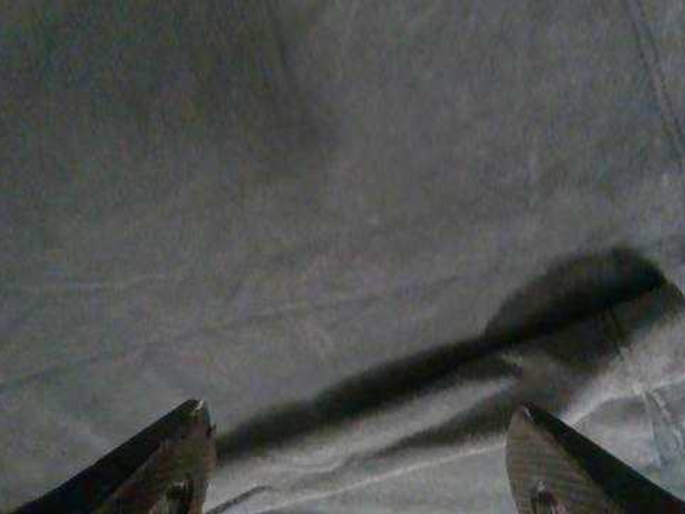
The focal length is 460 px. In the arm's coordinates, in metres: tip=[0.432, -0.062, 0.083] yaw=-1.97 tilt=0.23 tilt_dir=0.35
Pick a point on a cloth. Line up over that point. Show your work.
Cloth: at (368, 220)
Going straight down, the gripper lands at: (397, 285)
Error right in the picture ≈ -0.011 m
Error up in the picture ≈ 0.026 m
Picture right, in the arm's axes = (cos(yaw), sin(yaw)) = (cos(-1.97), sin(-1.97)) = (-0.389, -0.921)
Picture up, in the arm's axes = (-sin(yaw), cos(yaw)) = (0.921, -0.389)
Move = error right × picture right + error up × picture up = -0.011 × (-0.389, -0.921) + 0.026 × (0.921, -0.389) = (0.028, 0.000) m
New position = tip + move = (0.432, -0.062) + (0.028, 0.000) = (0.460, -0.062) m
Distance to move = √(0.028² + 0.000²) = 0.028 m
Lined up to begin with (within 0.02 m)? 0.028 ≥ 0.02, so no
